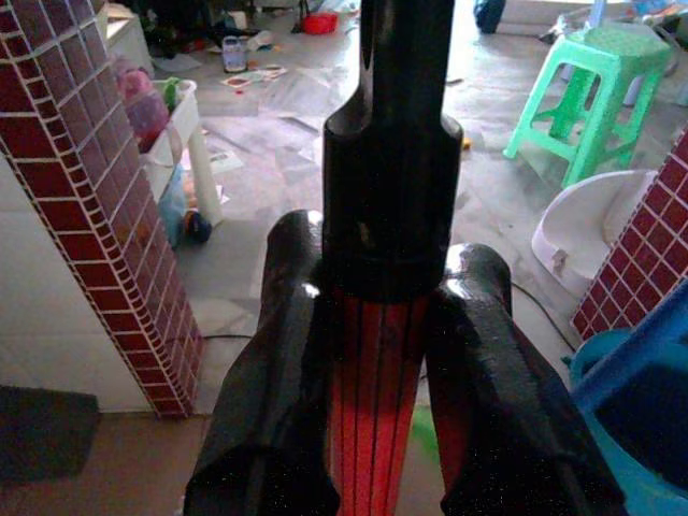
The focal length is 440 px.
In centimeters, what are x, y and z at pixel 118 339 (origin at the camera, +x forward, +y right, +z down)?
(67.3, -35.3, 12.6)

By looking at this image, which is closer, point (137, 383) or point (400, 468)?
point (400, 468)

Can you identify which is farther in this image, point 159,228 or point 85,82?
point 159,228

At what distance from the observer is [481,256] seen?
9.0 cm

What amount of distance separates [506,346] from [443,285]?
0.018 metres

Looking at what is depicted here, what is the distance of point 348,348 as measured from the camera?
89 millimetres

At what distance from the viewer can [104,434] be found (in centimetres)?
81.6

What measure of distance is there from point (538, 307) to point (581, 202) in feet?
1.055

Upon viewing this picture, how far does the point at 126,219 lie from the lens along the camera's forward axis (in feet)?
1.938

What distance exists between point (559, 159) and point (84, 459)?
62.60 inches

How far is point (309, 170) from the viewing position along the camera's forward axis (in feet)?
4.847

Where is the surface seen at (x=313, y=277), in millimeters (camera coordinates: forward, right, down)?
(80, -6, 4)

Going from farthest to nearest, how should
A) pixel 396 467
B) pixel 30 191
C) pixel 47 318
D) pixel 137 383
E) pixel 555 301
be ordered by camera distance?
pixel 555 301
pixel 137 383
pixel 47 318
pixel 30 191
pixel 396 467

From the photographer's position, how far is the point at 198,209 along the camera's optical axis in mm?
1223

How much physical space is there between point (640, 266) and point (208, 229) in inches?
38.98

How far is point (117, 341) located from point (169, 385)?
0.453 feet

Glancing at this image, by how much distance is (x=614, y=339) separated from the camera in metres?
0.711

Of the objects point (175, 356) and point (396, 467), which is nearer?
point (396, 467)

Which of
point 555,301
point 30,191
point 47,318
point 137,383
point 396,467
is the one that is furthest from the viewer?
point 555,301

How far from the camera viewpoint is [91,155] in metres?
0.512

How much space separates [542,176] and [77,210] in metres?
1.371

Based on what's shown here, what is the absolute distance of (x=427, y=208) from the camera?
66 millimetres

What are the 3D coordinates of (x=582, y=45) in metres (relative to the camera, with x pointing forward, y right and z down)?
(1.276, 0.683, -0.618)
